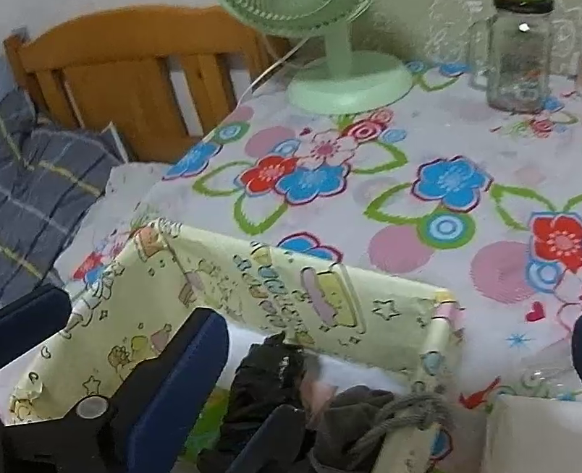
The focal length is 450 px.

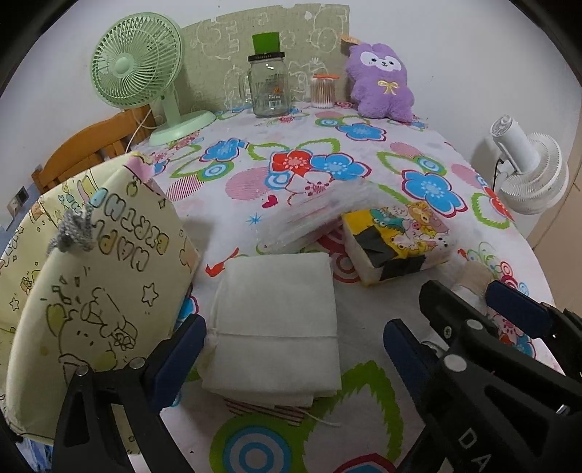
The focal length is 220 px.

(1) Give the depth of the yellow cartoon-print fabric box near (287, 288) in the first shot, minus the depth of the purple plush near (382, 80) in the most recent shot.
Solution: -6 cm
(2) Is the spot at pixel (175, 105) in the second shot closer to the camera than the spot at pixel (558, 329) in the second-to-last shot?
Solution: no
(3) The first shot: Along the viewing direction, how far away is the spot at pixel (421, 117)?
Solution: approx. 50 cm
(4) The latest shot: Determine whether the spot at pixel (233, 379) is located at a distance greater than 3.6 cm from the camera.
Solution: yes
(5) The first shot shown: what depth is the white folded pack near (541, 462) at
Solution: approx. 19 cm
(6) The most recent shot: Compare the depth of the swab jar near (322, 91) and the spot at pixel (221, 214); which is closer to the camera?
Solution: the spot at pixel (221, 214)
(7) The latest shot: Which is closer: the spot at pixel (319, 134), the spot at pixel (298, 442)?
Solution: the spot at pixel (298, 442)
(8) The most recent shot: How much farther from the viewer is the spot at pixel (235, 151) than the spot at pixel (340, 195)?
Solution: approx. 12 cm
